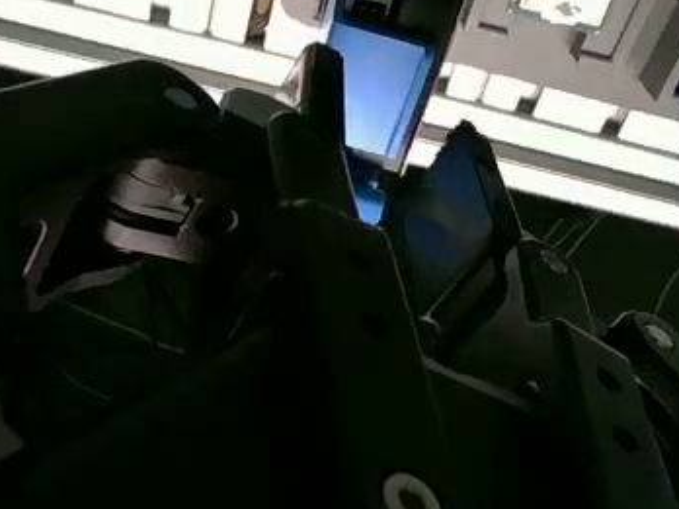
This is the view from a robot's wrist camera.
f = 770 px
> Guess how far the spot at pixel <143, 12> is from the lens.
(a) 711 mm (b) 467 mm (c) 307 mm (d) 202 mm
(c) 307 mm
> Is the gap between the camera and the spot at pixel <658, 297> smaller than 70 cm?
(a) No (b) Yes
(a) No
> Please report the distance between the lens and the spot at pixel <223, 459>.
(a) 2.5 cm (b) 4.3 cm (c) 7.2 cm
(c) 7.2 cm
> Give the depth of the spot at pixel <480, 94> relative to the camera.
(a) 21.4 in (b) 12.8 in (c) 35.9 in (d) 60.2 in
(b) 12.8 in
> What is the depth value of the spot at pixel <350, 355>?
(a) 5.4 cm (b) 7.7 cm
(b) 7.7 cm
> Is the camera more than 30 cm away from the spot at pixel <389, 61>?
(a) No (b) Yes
(a) No
